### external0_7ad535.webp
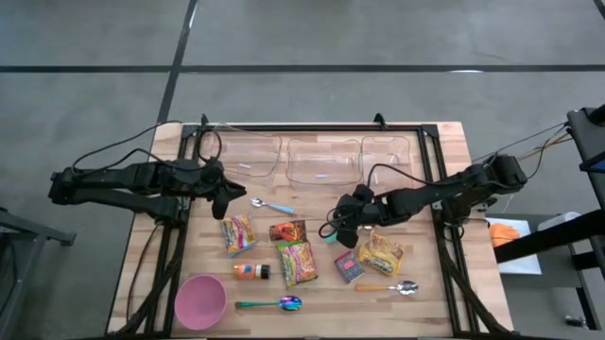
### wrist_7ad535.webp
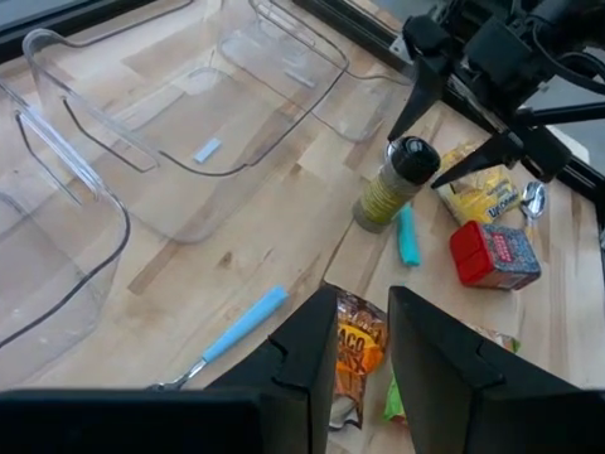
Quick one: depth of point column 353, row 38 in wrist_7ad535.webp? about 67.5 centimetres
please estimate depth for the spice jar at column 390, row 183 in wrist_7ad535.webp about 39.0 centimetres
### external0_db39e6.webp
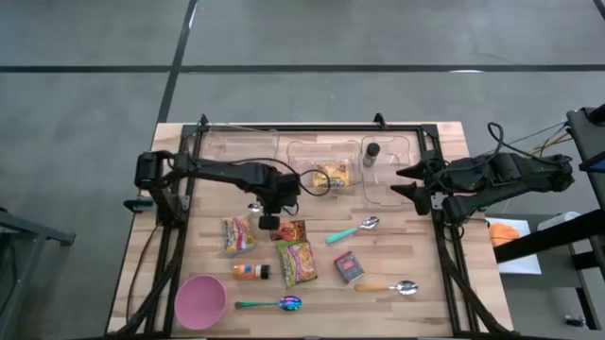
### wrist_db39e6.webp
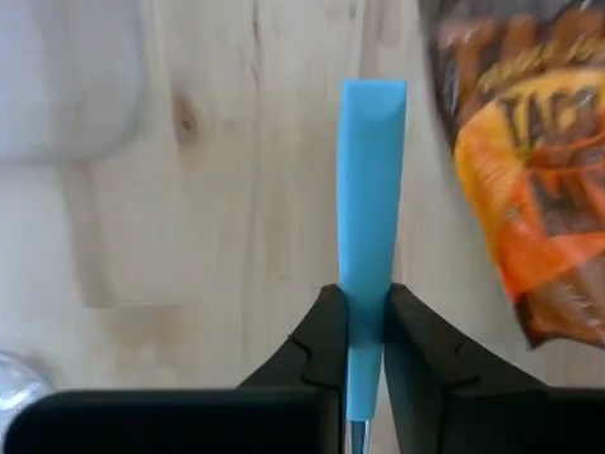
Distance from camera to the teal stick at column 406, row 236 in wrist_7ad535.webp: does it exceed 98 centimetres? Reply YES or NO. NO
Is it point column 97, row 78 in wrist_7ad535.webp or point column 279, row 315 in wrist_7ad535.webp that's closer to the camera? point column 279, row 315 in wrist_7ad535.webp
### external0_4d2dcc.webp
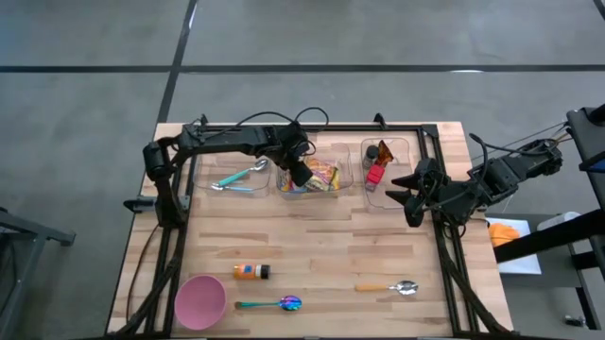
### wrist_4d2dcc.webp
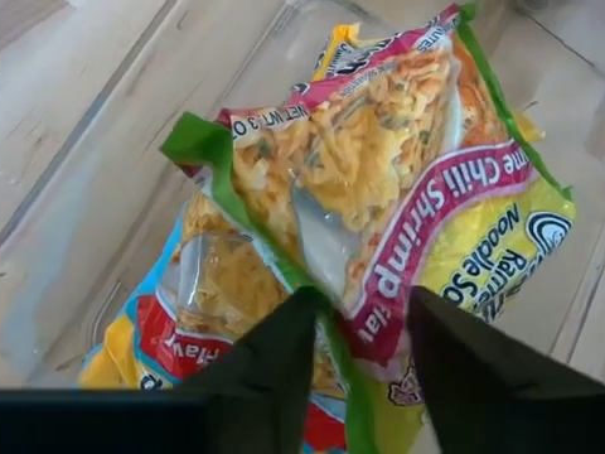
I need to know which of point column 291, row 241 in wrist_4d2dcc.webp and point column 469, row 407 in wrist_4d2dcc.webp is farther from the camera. point column 291, row 241 in wrist_4d2dcc.webp
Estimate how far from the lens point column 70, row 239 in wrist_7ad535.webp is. about 32.5 centimetres
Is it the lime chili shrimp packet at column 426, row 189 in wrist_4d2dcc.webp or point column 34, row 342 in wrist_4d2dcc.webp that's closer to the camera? the lime chili shrimp packet at column 426, row 189 in wrist_4d2dcc.webp
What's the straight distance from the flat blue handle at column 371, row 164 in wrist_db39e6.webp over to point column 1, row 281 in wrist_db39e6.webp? about 15.5 centimetres
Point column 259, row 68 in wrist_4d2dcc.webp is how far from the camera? about 21.1 centimetres
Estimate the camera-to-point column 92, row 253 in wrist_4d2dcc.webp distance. about 18.9 centimetres
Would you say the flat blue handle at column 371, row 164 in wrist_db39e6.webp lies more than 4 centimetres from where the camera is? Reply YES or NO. YES
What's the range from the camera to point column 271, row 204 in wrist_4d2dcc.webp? about 9.9 centimetres
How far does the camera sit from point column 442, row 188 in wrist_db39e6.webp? about 14.6 centimetres
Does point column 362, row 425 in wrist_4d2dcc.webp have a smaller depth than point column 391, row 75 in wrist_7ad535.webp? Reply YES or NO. YES
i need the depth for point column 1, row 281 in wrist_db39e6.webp about 16.4 centimetres
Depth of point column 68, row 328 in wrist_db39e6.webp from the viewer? about 16.6 centimetres
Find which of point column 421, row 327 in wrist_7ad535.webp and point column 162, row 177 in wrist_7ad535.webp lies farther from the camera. point column 162, row 177 in wrist_7ad535.webp
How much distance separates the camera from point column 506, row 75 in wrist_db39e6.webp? about 13.3 centimetres
